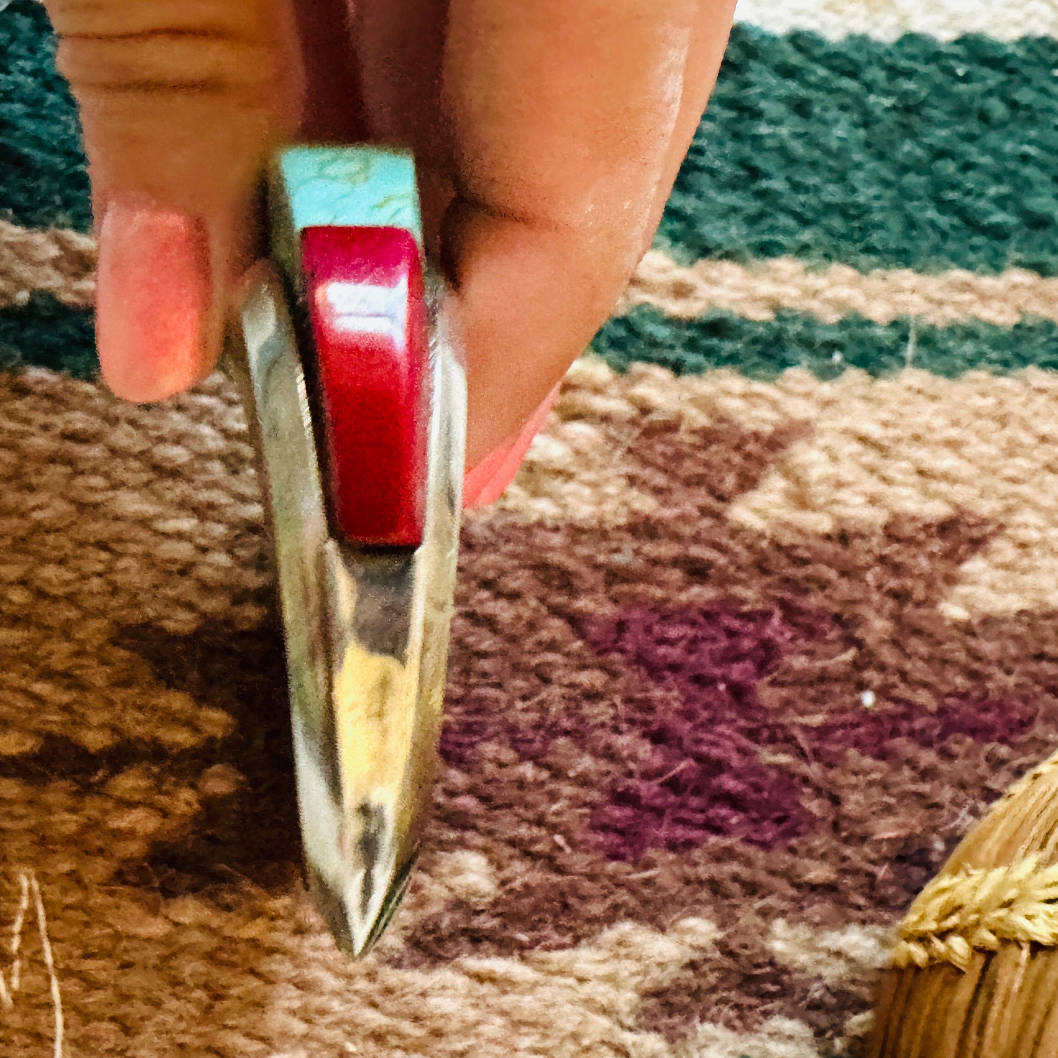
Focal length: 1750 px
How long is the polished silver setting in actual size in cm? 3.8
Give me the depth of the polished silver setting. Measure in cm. 9.4
